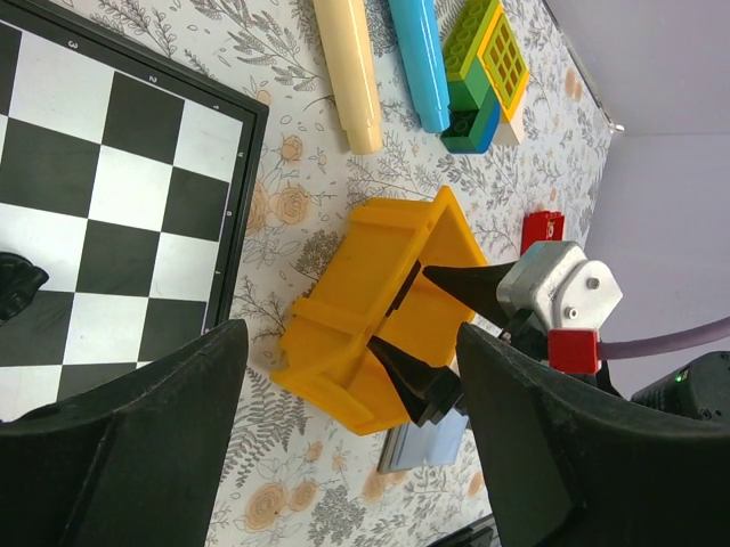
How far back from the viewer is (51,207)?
198mm

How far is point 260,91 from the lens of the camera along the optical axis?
28.7 centimetres

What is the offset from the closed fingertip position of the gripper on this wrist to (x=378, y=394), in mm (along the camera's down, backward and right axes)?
(84, -237, 20)

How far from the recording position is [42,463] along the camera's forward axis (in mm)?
52

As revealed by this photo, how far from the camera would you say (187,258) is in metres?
0.250

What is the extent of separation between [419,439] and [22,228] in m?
0.421

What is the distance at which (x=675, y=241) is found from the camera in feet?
2.602

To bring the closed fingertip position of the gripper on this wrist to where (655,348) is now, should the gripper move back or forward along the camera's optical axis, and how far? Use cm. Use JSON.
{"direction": "forward", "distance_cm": 3.7}

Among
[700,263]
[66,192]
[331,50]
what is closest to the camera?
[66,192]

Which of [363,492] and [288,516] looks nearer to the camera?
[288,516]

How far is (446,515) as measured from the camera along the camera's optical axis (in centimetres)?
60.5

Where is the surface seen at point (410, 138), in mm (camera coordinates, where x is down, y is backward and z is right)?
(-126, -406, 48)

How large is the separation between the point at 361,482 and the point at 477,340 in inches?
14.64

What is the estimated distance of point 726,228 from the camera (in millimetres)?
752

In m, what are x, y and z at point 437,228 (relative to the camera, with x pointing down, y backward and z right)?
(-0.038, -0.352, 0.064)

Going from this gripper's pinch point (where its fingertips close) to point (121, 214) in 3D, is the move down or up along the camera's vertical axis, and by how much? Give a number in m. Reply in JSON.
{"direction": "up", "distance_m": 0.049}

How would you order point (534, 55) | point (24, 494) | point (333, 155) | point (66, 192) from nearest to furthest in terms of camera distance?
point (24, 494) → point (66, 192) → point (333, 155) → point (534, 55)

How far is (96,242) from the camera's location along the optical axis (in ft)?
0.702

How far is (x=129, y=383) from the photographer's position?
8.9cm

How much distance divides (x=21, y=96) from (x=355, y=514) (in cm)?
43.3

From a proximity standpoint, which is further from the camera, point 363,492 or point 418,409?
point 363,492

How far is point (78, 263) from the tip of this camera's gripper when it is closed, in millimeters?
145

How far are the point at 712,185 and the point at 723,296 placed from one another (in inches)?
7.90

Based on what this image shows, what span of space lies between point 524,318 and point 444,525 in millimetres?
516

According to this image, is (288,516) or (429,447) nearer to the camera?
(288,516)

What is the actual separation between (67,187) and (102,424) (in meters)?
0.177

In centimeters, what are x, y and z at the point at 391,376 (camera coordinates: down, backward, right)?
(7.5, -33.8, 2.7)
